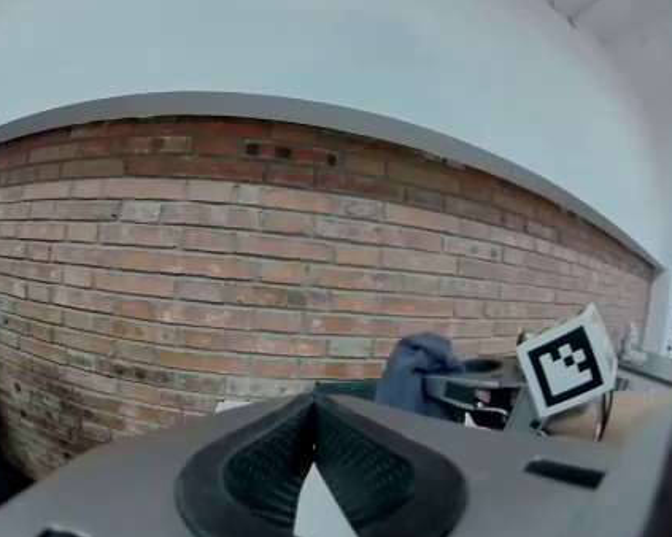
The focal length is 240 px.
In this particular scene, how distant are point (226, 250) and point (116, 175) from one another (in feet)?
1.202

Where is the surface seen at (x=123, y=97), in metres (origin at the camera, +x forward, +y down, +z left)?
(0.331, -0.372, 0.439)

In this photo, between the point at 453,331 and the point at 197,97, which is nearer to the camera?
the point at 197,97

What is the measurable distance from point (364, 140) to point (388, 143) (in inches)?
2.64

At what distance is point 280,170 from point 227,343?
43.8 centimetres

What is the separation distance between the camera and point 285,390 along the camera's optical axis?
21.92 inches

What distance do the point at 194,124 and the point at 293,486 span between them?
699 mm

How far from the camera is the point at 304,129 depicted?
551mm

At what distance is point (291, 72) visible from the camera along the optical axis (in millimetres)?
404

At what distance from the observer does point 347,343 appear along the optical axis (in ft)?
1.935

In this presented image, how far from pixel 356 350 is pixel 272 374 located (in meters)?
0.222

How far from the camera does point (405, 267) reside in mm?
621

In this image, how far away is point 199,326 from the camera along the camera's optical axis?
1.667ft

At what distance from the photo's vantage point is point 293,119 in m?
0.496

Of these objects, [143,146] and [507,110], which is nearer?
[143,146]

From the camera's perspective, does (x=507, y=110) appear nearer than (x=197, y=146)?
No

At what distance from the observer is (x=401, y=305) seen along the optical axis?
24.43 inches

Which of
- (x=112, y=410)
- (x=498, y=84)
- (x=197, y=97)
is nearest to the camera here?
(x=197, y=97)

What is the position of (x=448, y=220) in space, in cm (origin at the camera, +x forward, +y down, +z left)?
(64.8, -13.8, -32.0)

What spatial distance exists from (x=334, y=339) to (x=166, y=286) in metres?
0.433

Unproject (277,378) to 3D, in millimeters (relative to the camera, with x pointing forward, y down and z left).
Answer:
(552, 277, 144)

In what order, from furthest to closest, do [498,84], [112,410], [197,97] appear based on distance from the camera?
[498,84]
[112,410]
[197,97]

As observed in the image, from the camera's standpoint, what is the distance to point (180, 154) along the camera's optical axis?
486 millimetres
